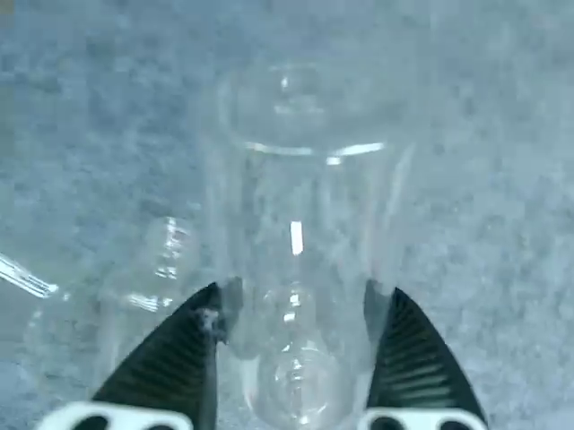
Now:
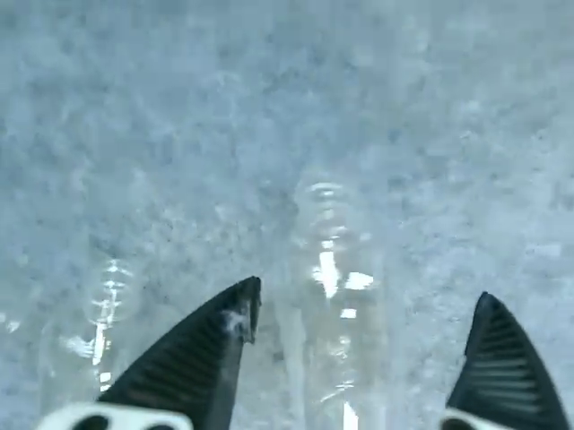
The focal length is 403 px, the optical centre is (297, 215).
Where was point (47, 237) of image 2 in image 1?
[99, 205]
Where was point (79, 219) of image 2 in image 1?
[132, 183]
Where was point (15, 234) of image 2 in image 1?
[66, 203]
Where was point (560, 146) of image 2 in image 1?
out of view
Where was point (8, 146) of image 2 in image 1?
[63, 111]
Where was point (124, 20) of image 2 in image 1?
out of view
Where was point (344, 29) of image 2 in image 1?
out of view
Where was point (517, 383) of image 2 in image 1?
on the gripper
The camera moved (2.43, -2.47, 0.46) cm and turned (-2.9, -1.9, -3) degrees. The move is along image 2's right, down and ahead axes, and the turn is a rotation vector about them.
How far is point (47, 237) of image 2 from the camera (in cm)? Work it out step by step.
Same point in image 1: (99, 205)
Lens distortion: small
Without the rotation = (99, 205) rotated by (2.9, 1.9, 3) degrees = (116, 175)
Shift in x = 116 − 47 = 69 px
Pixels from centre = 116 − 297 = -181 px
Depth = (focal length × move right − pixels from centre × move ahead) ÷ shift = (403 × 2.43 − (-181) × 0.46) ÷ 69 = (979.29 − (-83.26)) ÷ 69 = 1062.55 ÷ 69 = 15.4 cm
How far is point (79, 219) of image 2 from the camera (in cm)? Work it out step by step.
Same point in image 1: (132, 183)
Lens distortion: small
Without the rotation = (132, 183) rotated by (2.9, 1.9, 3) degrees = (149, 155)
Shift in x = 149 − 79 = 70 px
Pixels from centre = 149 − 297 = -148 px
Depth = (focal length × move right − pixels from centre × move ahead) ÷ shift = (403 × 2.43 − (-148) × 0.46) ÷ 70 = (979.29 − (-68.08)) ÷ 70 = 1047.37 ÷ 70 = 15.0 cm
